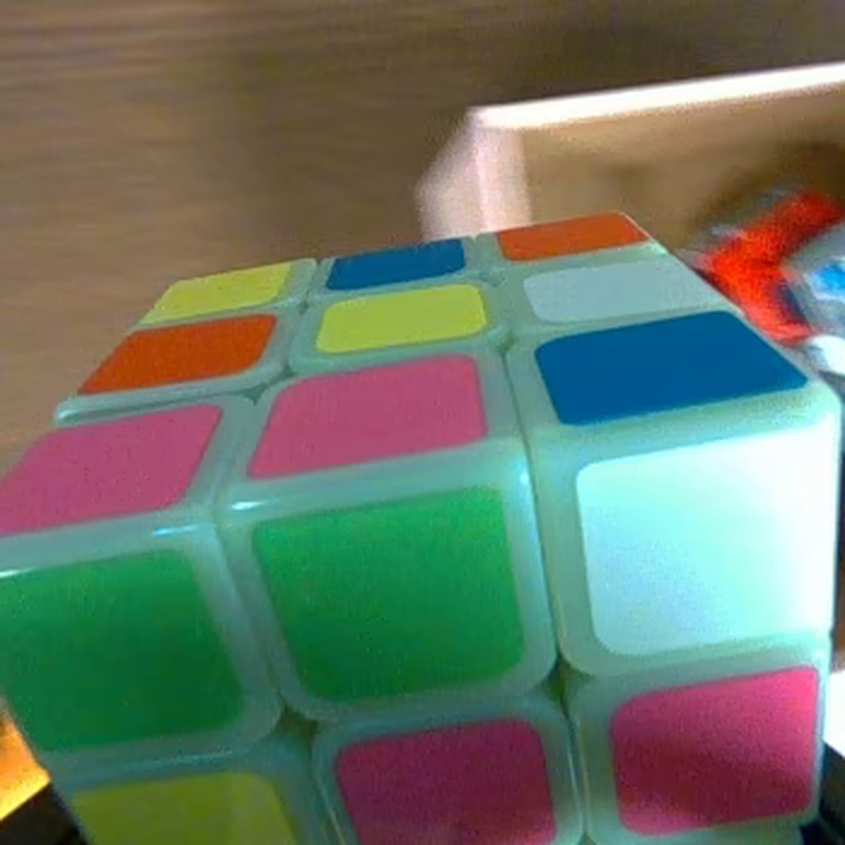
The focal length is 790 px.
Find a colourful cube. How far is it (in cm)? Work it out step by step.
Pixel: (445, 781)
Edge pixels: (334, 809), (571, 776)
Apparent size = √((571 − 334)² + (809 − 776)²) = 239 px
True size ≈ 1.9 cm
Depth = focal length × true size ÷ apparent size = 790 × 1.9 ÷ 239 = 6.3 cm
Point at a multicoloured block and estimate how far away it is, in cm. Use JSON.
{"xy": [498, 484], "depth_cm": 5.1}
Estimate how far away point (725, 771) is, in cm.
6.3
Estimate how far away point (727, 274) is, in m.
0.28
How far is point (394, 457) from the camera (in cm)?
5.3
